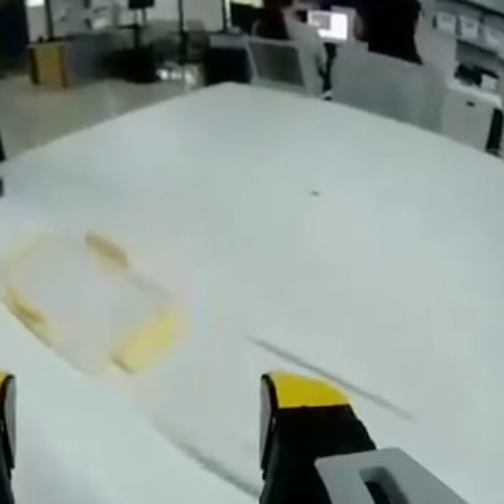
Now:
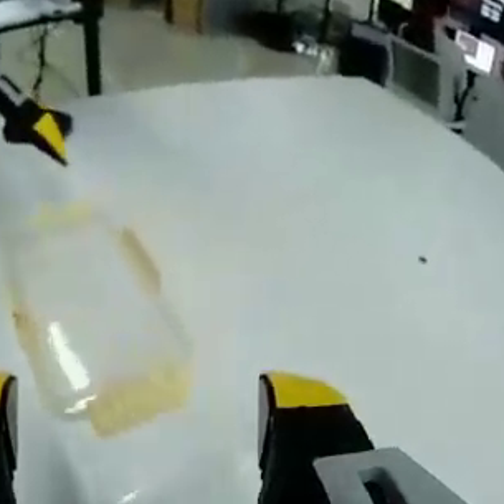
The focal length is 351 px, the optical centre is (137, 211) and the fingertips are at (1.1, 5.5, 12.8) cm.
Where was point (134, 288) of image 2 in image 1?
[110, 272]
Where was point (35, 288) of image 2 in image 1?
[31, 294]
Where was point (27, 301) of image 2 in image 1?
[27, 308]
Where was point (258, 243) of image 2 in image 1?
[189, 220]
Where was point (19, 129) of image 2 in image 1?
out of view
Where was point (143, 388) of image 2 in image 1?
[146, 336]
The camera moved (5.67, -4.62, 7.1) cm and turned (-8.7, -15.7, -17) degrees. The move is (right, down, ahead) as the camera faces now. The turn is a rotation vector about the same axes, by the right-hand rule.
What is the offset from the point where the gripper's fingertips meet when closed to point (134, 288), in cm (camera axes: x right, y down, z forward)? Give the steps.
Match in image 1: (110, 272)
Lens distortion: small
Without the rotation = (110, 272) rotated by (8.7, 15.7, 17) degrees = (197, 223)
Parallax in y = 223 - 288 = -65 px
Pixels from centre = 223 - 211 = 12 px
Depth = (focal length * move down - pixels from centre * move ahead) / parallax = (351 * (-4.62) - 12 * 7.1) / (-65) = (-1621.62 - 85.2) / (-65) = -1706.82 / (-65) = 26.3 cm
Right of the camera = (x - centre x) * depth / focal length = (134 - 137) * 26.3 / 351 = -0.2 cm
Down from the camera = (y - centre y) * depth / focal length = (288 - 211) * 26.3 / 351 = 5.8 cm
From the fingertips = (right, down, depth) - fingertips = (-0.2, 5.8, 26.3) - (1.1, 5.5, 12.8) = (-1.3, 0.3, 13.5) cm
Would closing now pinch that exact spot? no
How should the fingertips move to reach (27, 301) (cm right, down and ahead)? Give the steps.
Match in image 1: (27, 308)
Lens distortion: small
Without the rotation = (27, 308) rotated by (8.7, 15.7, 17) degrees = (113, 230)
Parallax in x = 113 - 27 = 86 px
Pixels from centre = 113 - 137 = -24 px
Depth = (focal length * move right - pixels from centre * move ahead) / parallax = (351 * 5.67 - (-24) * 7.1) / 86 = (1990.17 - (-170.4)) / 86 = 2160.57 / 86 = 25.1 cm
Right of the camera: about -8.3 cm
Down from the camera: about 6.9 cm
From the fingertips = (right, down, depth) - fingertips = (-8.3, 6.9, 25.1) - (1.1, 5.5, 12.8) = (-9.4, 1.4, 12.3) cm
Would closing now pinch that exact spot? no
